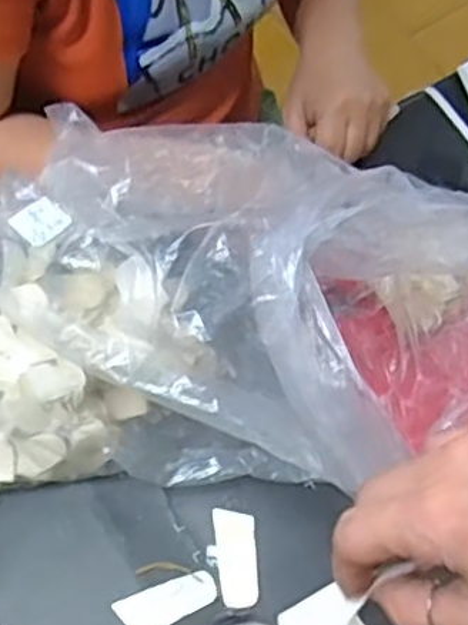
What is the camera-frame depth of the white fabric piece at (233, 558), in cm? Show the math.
Edge pixels: (232, 511), (240, 609)
Actual size across the view ≈ 6.9 cm
Size in the image = sqrt((240 - 232)^2 + (609 - 511)^2) = 98 px
Focal length ≈ 840 px
Distance from the camera = focal length * actual size / size in the image = 840 * 6.9 / 98 = 59.1 cm
